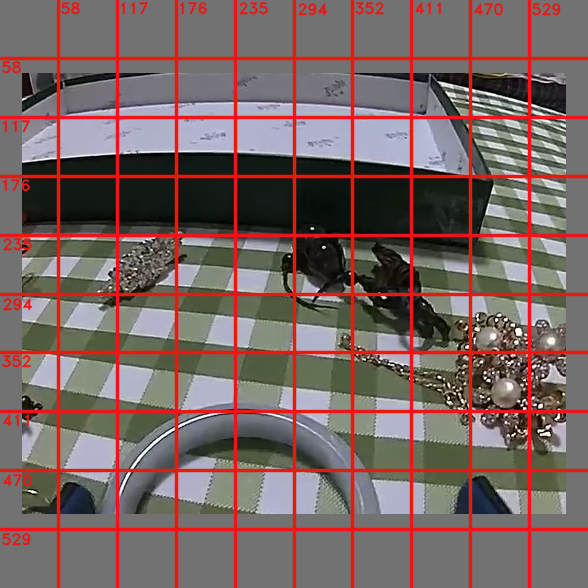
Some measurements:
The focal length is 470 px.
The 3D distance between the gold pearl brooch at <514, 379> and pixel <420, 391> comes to 3.0 centimeters.
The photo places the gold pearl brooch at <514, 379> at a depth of 13.3 centimeters.
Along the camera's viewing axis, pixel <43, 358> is 15.1 centimeters out.
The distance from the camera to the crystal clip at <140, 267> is 18.7 centimeters.
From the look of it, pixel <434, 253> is 20.3 centimeters from the camera.
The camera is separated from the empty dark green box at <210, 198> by 20.9 centimeters.
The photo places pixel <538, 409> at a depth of 12.7 centimeters.
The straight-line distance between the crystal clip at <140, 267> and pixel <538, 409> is 15.7 centimeters.
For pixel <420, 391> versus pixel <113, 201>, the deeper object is pixel <113, 201>.
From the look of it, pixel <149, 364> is 15.0 centimeters from the camera.
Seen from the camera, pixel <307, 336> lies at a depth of 16.1 centimeters.
